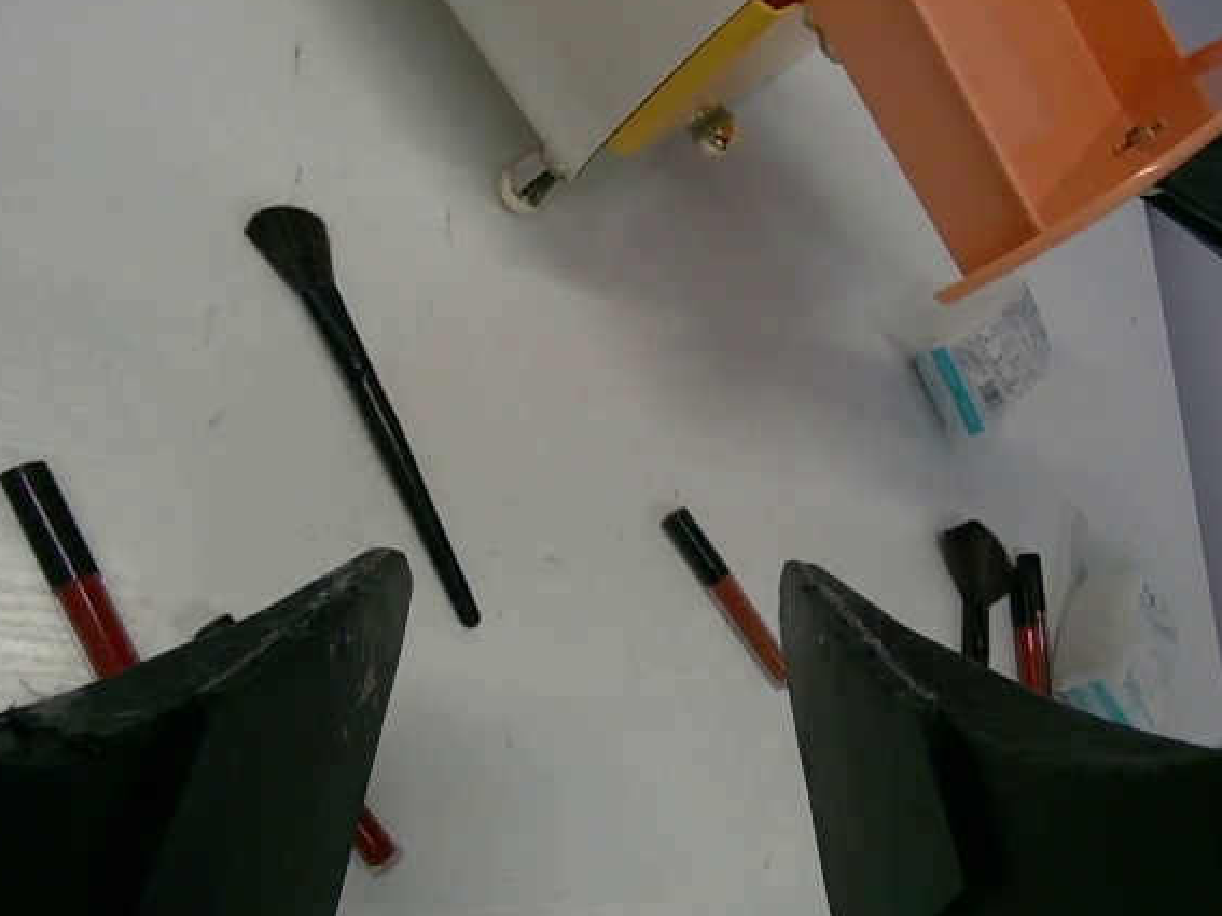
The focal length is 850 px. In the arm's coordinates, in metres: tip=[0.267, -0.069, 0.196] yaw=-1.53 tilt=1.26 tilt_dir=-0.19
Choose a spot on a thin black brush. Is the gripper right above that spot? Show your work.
Thin black brush: pixel (289, 236)
Where the gripper would land: (296, 656)
Offset right in the image ≈ -0.025 m
Offset up in the image ≈ 0.151 m
Image right, in the arm's axes = (cos(yaw), sin(yaw)) = (cos(-1.53), sin(-1.53)) = (0.041, -0.999)
Image up, in the arm's axes = (-sin(yaw), cos(yaw)) = (0.999, 0.041)
Move = offset right × image right + offset up × image up = -0.025 × (0.041, -0.999) + 0.151 × (0.999, 0.041) = (0.150, 0.031) m
Target = tip + move = (0.267, -0.069) + (0.150, 0.031) = (0.417, -0.038) m
Length of the move = √(0.150² + 0.031²) = 0.153 m
Lined up (within 0.02 m)? 0.153 ≥ 0.02, so no
